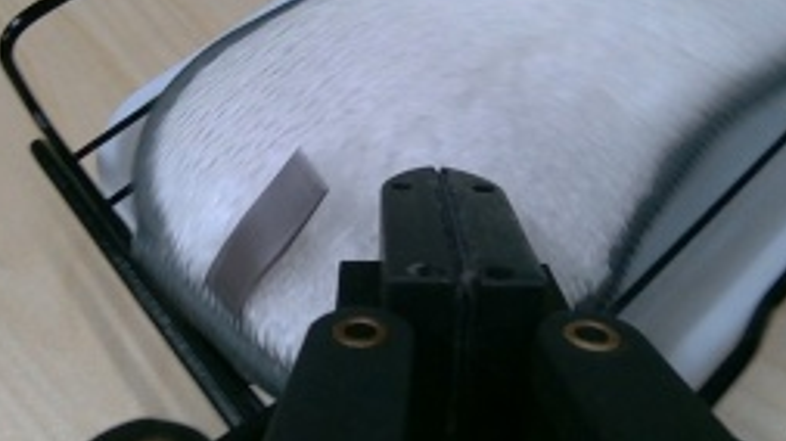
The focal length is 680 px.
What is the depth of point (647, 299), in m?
0.152
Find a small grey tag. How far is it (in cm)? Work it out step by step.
Position in the image: (271, 225)
Endpoints: (217, 296), (313, 166)
Size in pixels = √((313 − 217)² + (296 − 166)²) = 162 px
Real size ≈ 2.3 cm
Distance from the camera = focal length × real size / size in pixels = 680 × 2.3 / 162 = 9.7 cm
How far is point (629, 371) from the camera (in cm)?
6.3
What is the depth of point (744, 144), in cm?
16.6
